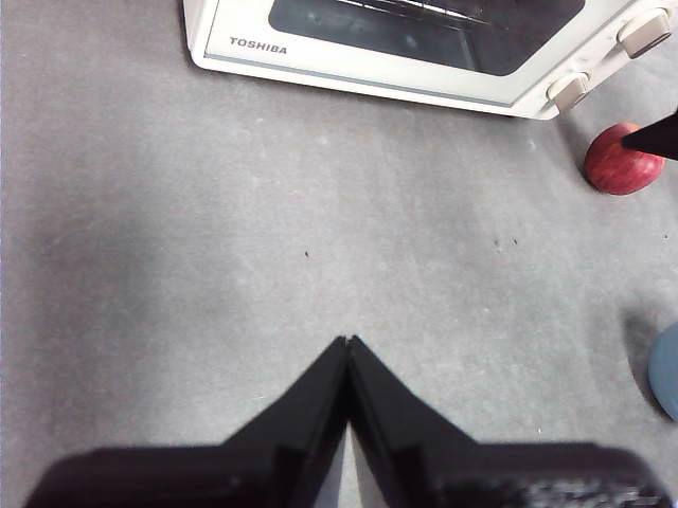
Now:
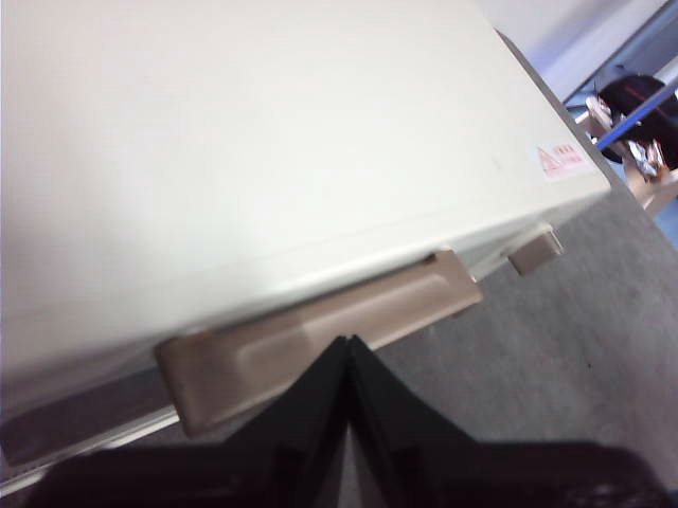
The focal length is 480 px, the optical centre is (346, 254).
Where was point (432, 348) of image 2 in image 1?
[535, 163]
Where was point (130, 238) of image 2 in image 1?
out of view
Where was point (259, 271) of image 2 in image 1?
out of view
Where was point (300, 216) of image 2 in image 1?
out of view
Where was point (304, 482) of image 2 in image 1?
on the gripper
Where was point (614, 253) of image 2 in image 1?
out of view
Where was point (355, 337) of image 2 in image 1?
on the gripper
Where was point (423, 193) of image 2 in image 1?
out of view
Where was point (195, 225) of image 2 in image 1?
out of view
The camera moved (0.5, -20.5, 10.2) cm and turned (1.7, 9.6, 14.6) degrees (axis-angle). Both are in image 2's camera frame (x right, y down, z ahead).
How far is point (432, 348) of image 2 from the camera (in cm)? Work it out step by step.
Match in image 1: (535, 163)
Lens distortion: small
Corrected for the turn = (535, 163) rotated by (-1.7, -9.6, -14.6) degrees = (422, 149)
Disparity in y = 149 - 348 = -199 px
Pixels from centre = 149 - 254 = -105 px
Depth = (focal length * move down - pixels from centre * move ahead) / disparity = (480 * (-20.5) - (-105) * 10.2) / (-199) = (-9840 - (-1071)) / (-199) = -8769 / (-199) = 44.1 cm
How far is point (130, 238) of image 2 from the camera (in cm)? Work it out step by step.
Match in image 1: out of view, so can't triangulate
Estimated depth ~ 14.0 cm
